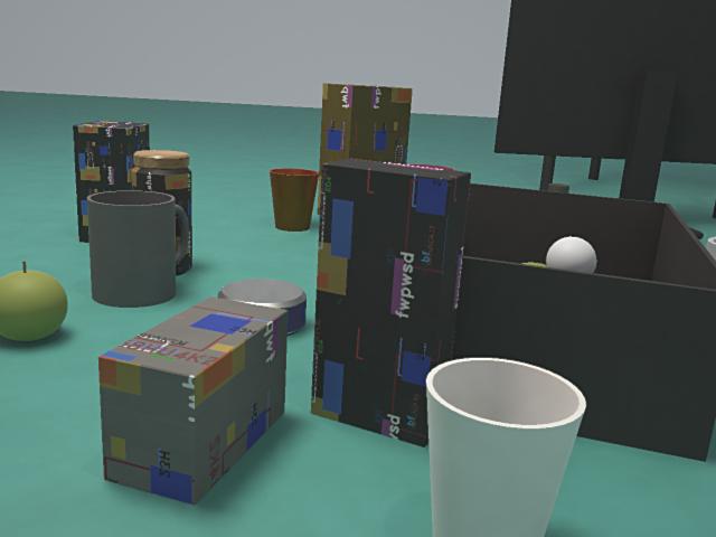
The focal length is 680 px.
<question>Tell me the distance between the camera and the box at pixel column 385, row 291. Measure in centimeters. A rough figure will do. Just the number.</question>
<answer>44</answer>
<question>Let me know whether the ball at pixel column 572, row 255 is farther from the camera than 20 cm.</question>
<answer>Yes.</answer>
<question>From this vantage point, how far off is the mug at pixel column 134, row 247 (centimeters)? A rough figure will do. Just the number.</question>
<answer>67</answer>
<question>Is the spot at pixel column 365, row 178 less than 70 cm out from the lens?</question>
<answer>Yes.</answer>
